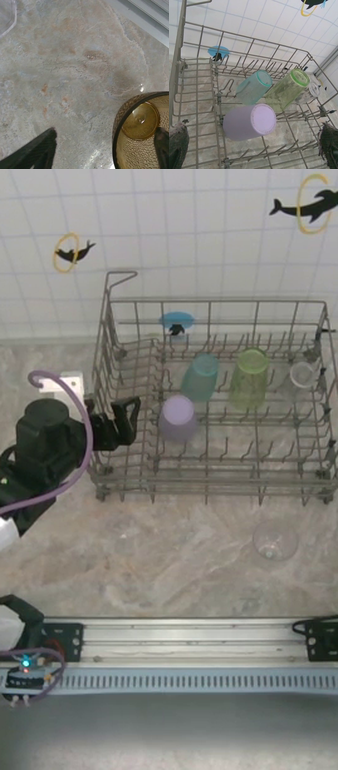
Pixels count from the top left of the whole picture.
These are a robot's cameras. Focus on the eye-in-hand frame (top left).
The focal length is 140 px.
the amber cup at (143,121) left/right of gripper = right
the amber cup at (143,121) along-axis offset from the jaw tips (inches) = 2.3
